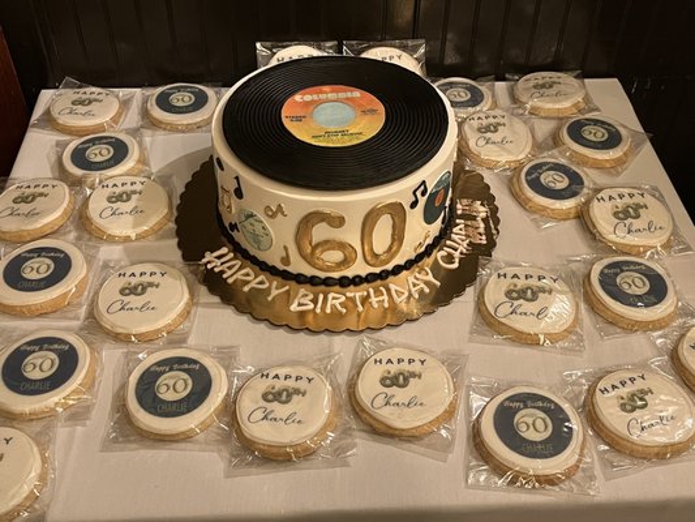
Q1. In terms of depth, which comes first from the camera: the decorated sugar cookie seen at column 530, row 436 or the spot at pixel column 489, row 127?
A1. decorated sugar cookie seen at column 530, row 436

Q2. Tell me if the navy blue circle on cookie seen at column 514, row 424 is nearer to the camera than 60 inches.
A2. Yep.

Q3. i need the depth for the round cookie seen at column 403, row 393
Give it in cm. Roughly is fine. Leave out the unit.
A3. 88

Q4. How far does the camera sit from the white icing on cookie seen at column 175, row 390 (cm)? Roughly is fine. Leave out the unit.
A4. 88

